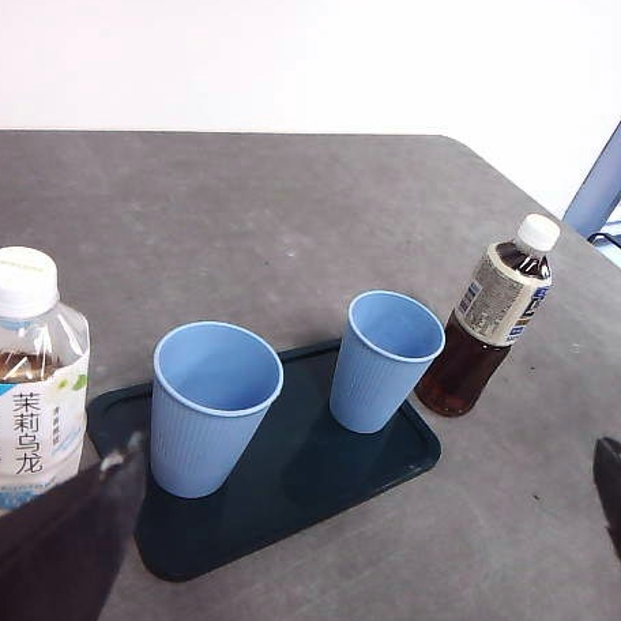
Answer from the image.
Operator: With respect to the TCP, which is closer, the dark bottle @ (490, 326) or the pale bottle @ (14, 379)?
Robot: The pale bottle
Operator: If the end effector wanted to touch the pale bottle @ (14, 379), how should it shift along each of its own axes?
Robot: 16.0 cm to the left / 5.4 cm down / 14.4 cm forward
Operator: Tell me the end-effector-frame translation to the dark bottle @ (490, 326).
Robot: 10.5 cm to the right / 13.3 cm down / 40.4 cm forward
